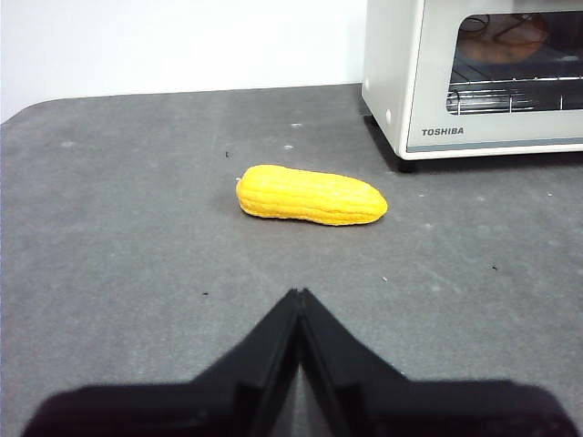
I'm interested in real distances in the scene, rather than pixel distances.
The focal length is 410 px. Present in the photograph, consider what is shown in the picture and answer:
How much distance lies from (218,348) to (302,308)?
16.5 centimetres

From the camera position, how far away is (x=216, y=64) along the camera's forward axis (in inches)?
27.81

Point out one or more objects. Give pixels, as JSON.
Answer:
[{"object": "potato", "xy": [504, 41]}]

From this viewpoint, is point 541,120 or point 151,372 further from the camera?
point 541,120

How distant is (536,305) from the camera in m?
0.28

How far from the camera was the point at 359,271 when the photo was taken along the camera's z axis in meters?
0.32

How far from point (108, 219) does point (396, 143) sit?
0.948ft

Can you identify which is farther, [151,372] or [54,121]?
[54,121]

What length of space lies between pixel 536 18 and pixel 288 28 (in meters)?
0.42

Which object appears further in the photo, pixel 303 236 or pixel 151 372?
pixel 303 236

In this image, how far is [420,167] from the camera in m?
0.46

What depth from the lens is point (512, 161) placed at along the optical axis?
0.46 meters

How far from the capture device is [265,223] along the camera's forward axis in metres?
0.37

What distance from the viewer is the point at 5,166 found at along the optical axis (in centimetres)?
48.9

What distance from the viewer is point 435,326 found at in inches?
10.60

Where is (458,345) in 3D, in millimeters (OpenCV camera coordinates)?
(99, 78, 256)

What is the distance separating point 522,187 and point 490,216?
7.1 centimetres

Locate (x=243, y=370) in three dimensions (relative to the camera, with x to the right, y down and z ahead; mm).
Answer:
(-11, 30, 82)
